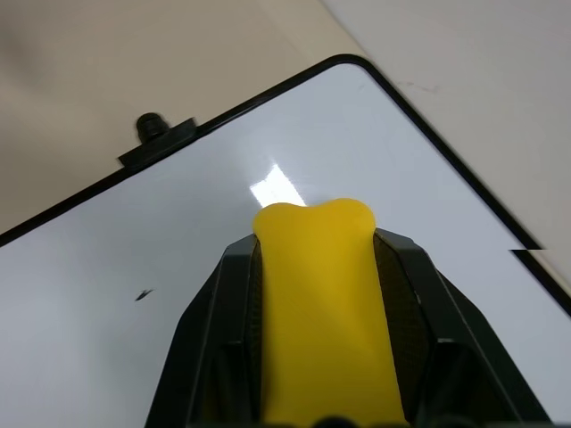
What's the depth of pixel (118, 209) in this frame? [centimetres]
Close to 11.5 centimetres.
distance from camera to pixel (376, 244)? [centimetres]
9.2 centimetres, roughly.
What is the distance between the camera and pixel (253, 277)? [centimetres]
The camera is 7.6 centimetres from pixel (253, 277).
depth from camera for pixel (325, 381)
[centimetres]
Estimated at 7.9 centimetres.
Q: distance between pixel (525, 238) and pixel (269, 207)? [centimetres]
7.9 centimetres
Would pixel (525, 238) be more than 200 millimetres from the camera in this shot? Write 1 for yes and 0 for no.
0
